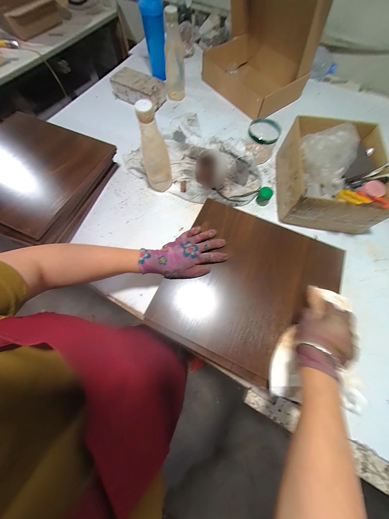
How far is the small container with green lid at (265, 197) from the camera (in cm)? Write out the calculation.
Endpoints: (269, 187), (259, 205)
Actual size ~ 6.7 cm
Size in pixels = sqrt((269 - 259)**2 + (205 - 187)**2) = 21 px
Focal length ~ 170 px
Distance = focal length * actual size / size in pixels = 170 * 6.7 / 21 = 54.2 cm
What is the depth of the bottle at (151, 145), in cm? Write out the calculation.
Endpoints: (143, 99), (162, 192)
Actual size ~ 26.4 cm
Size in pixels = sqrt((162 - 143)**2 + (192 - 99)**2) = 95 px
Distance = focal length * actual size / size in pixels = 170 * 26.4 / 95 = 47.2 cm
